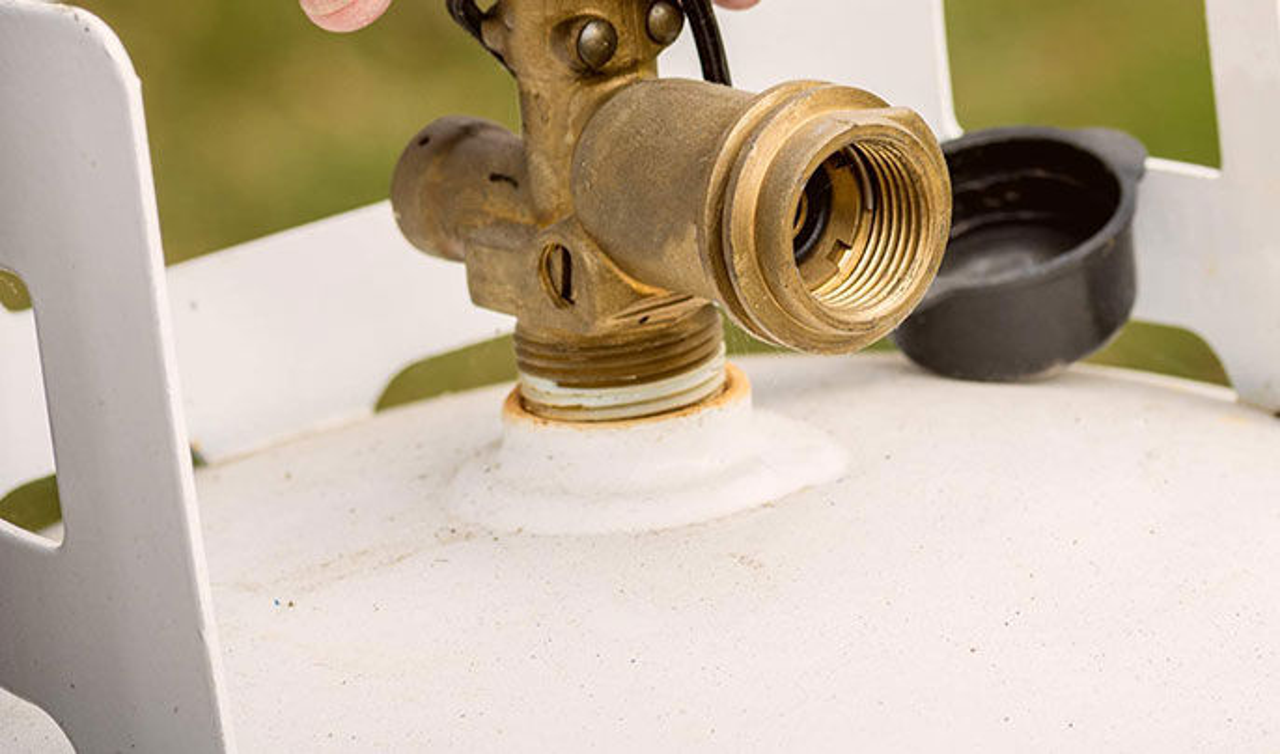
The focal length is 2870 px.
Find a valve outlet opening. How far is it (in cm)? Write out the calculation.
Pixel: (861, 228)
Edge pixels: (851, 312), (870, 142)
Apparent span = √((870 - 851)² + (312 - 142)²) = 171 px
True span ≈ 2.1 cm
Depth = focal length × true span / apparent span = 2870 × 2.1 / 171 = 35.2 cm
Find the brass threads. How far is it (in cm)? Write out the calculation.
Pixel: (622, 351)
Edge pixels: (517, 364), (723, 340)
Apparent span = √((723 - 517)² + (364 - 340)²) = 207 px
True span ≈ 2.8 cm
Depth = focal length × true span / apparent span = 2870 × 2.8 / 207 = 38.8 cm
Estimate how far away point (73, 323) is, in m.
0.303
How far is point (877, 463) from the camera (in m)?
0.398
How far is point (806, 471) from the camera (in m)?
0.394
